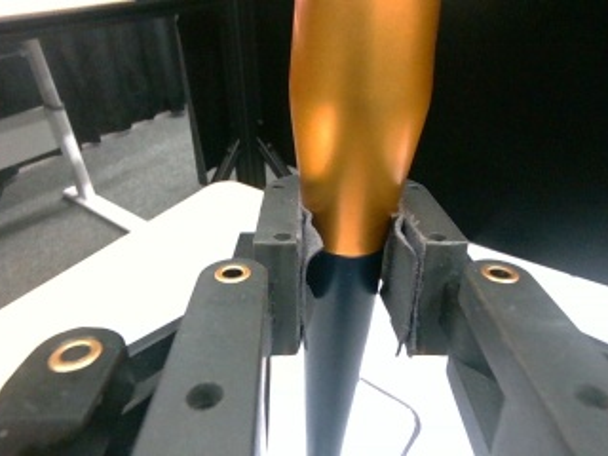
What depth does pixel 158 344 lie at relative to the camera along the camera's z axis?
70 mm

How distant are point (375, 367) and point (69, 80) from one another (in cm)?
210.6

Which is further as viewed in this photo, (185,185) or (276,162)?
(185,185)

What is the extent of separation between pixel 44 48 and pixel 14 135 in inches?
23.09

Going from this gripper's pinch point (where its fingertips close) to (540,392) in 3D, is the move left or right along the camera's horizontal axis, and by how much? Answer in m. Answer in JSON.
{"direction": "right", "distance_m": 0.022}

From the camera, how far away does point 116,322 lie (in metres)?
0.276

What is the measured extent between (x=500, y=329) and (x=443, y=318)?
23 millimetres

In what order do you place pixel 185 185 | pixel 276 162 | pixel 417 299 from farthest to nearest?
1. pixel 185 185
2. pixel 276 162
3. pixel 417 299

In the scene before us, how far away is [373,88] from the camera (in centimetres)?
7.6

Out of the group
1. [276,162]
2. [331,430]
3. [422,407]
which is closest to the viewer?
[331,430]

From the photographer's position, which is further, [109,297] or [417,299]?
[109,297]

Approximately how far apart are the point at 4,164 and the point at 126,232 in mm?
451

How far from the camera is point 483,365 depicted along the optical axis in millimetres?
72

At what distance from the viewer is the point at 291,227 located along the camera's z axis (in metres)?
0.085

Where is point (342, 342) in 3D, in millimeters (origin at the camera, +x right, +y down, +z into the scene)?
(10, 30, 108)

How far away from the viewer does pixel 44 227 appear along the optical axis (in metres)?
1.540

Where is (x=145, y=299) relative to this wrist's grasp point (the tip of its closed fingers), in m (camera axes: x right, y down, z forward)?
(-0.120, 0.055, 0.187)

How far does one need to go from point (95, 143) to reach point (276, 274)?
2.316m

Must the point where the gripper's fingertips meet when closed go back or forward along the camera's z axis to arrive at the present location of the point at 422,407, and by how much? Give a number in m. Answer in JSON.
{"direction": "forward", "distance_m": 0.115}

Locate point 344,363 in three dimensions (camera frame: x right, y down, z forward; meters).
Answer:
(0.011, 0.037, 0.112)

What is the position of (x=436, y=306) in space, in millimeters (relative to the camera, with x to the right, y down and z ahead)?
(27, 16, 83)

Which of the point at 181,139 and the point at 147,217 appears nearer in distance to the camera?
the point at 147,217

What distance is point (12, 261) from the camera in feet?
4.530

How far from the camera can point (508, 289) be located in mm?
70

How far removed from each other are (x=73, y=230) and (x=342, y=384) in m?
1.634

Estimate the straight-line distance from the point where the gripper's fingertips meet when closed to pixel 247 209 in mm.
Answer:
318

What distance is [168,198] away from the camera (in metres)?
1.685
